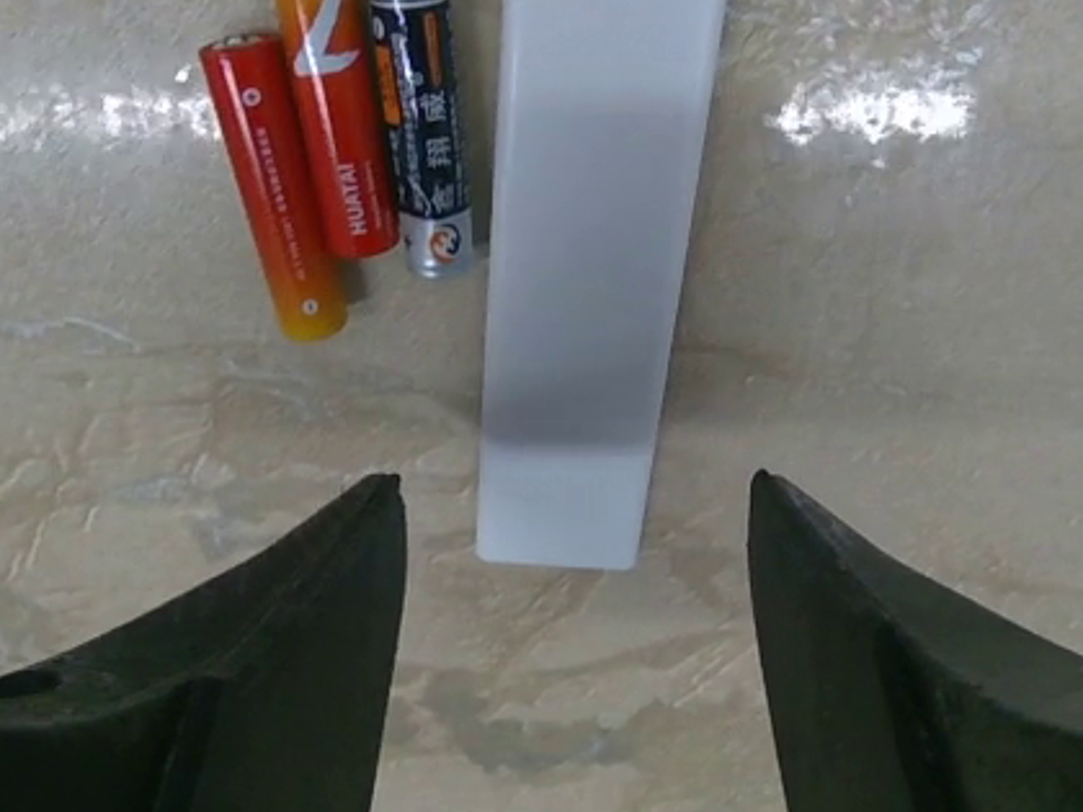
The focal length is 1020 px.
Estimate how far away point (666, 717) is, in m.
0.21
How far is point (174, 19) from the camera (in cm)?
13.4
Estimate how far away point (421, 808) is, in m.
0.22
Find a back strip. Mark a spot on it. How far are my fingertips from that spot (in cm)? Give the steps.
Where the fingertips would meet: at (575, 498), depth ~ 14.9 cm
Back strip: at (604, 130), depth ~ 13.9 cm
Ahead = object depth - fingertip depth = 13.9 - 14.9 = -1.0 cm
Right of the fingertips ~ 0.4 cm
Down from the fingertips ~ -5.2 cm
Straight-line distance = sqrt(ahead**2 + right**2 + down**2) = sqrt((-1.0)**2 + 0.4**2 + (-5.2)**2) = 5.3 cm
